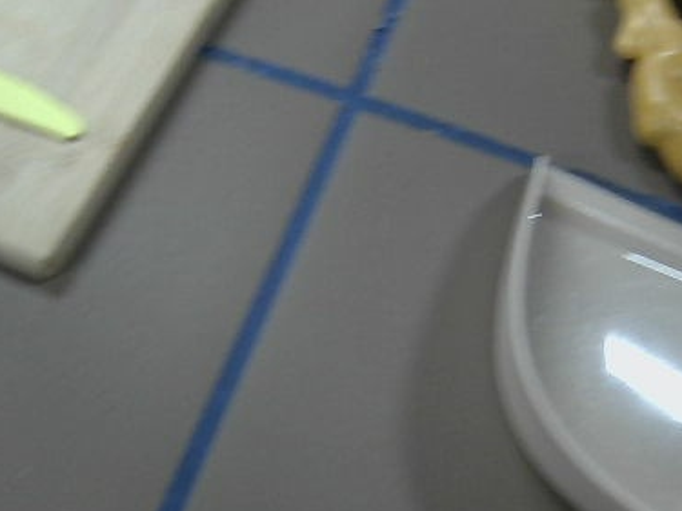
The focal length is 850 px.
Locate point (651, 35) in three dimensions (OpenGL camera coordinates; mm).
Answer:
(155, 110, -441)

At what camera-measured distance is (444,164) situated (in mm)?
427

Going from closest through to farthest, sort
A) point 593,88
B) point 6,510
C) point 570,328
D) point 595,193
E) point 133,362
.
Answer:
point 6,510 < point 133,362 < point 570,328 < point 595,193 < point 593,88

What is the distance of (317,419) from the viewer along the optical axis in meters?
0.364

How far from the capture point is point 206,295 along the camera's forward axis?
0.383m

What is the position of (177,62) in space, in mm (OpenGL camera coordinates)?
(-83, 97, -427)

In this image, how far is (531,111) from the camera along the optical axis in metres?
0.445

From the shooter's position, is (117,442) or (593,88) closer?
(117,442)

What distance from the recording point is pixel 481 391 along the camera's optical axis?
1.237 ft

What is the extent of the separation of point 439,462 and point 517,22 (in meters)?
0.245

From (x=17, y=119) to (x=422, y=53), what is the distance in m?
0.209

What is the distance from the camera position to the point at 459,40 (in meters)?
0.461

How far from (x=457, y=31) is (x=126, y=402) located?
0.857 feet

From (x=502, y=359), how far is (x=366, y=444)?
71mm

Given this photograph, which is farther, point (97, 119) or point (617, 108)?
point (617, 108)

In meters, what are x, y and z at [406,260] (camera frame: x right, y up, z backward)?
(0.031, -0.003, -0.401)

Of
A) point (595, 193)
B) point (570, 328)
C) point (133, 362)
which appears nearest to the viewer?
point (133, 362)

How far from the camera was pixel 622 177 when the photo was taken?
0.434 metres

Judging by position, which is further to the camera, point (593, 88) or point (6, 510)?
point (593, 88)

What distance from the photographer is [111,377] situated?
0.362m

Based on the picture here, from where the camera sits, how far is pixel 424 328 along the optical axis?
38.7 centimetres

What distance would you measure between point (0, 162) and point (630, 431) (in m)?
0.311

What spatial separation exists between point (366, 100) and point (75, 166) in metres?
0.149
